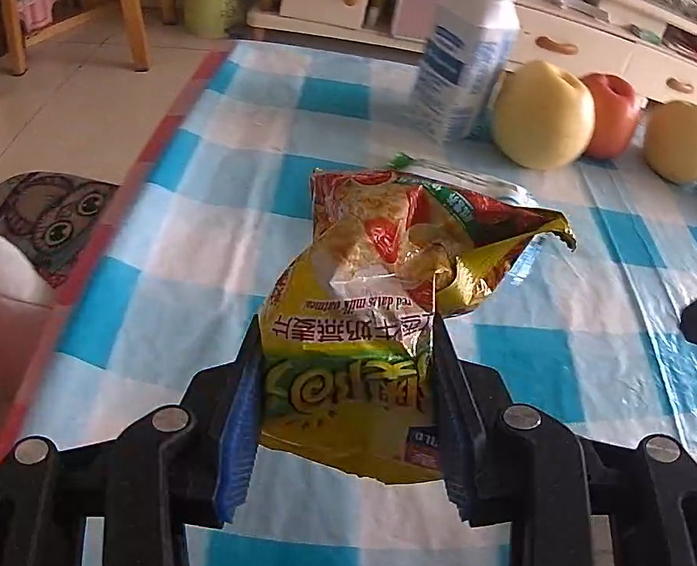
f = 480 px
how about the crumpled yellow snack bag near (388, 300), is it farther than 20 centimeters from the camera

no

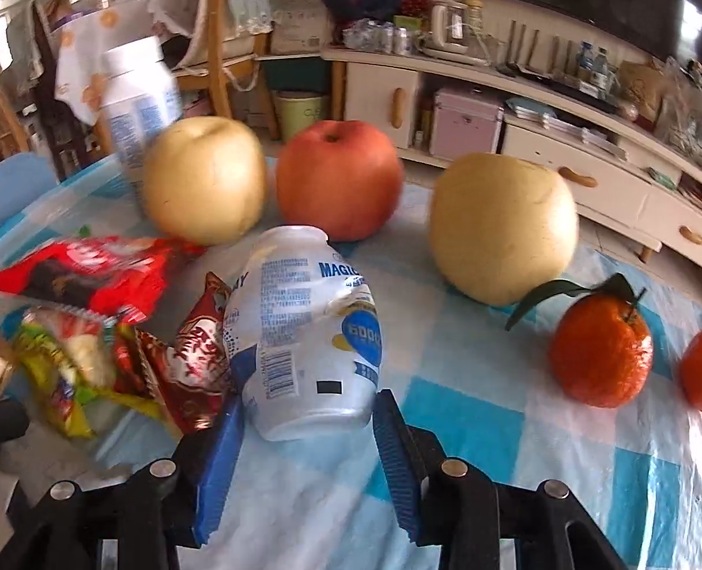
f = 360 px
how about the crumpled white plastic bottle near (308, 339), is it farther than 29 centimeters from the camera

no

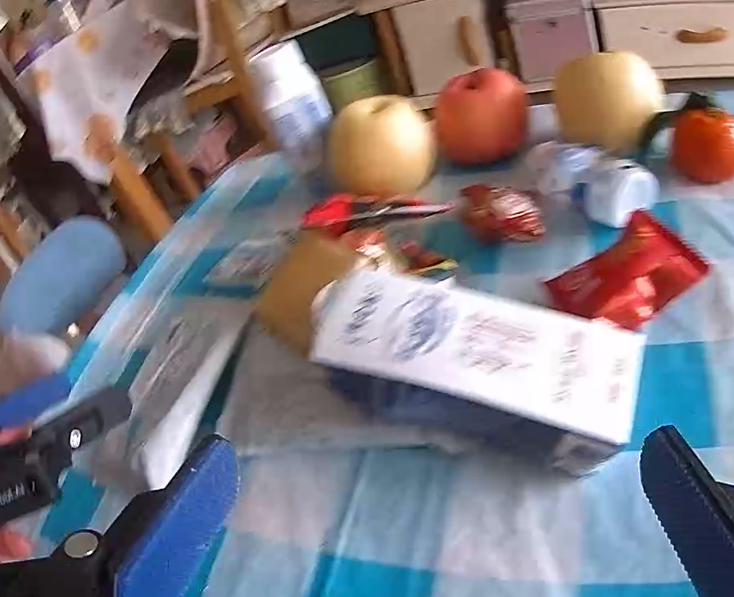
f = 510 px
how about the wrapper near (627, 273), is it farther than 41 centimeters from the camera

no

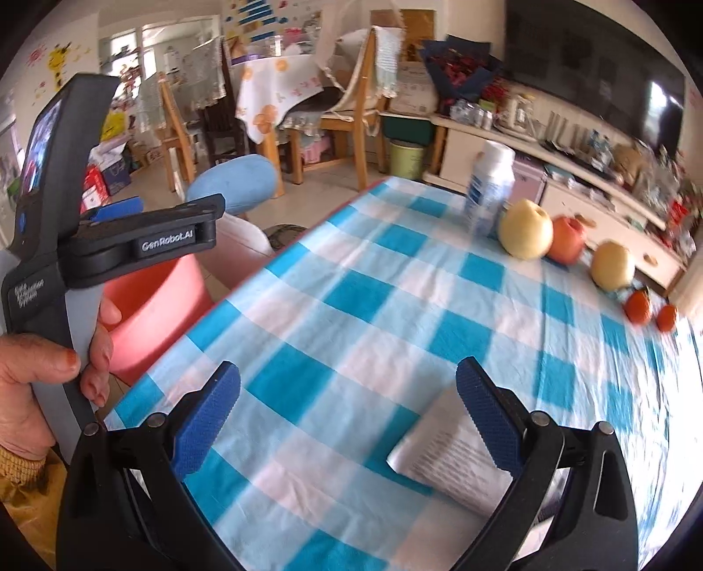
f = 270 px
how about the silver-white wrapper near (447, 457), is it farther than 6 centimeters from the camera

yes

